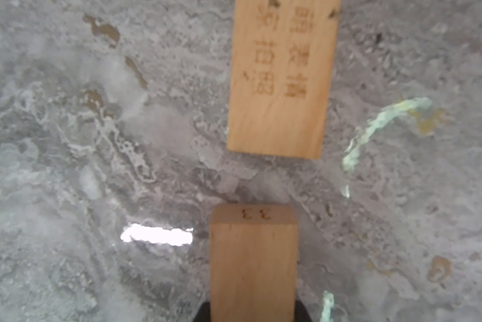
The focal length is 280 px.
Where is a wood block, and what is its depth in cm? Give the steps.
Pixel: (252, 231)
Edges: (211, 308), (293, 308)
Size in the image = 293 - 211 = 82 px
Actual size ≈ 2.4 cm
Distance from the camera = focal length × actual size / size in the image = 280 × 2.4 / 82 = 8.2 cm
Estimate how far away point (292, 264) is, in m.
0.078
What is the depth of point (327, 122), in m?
0.084
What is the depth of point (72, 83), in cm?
8.6
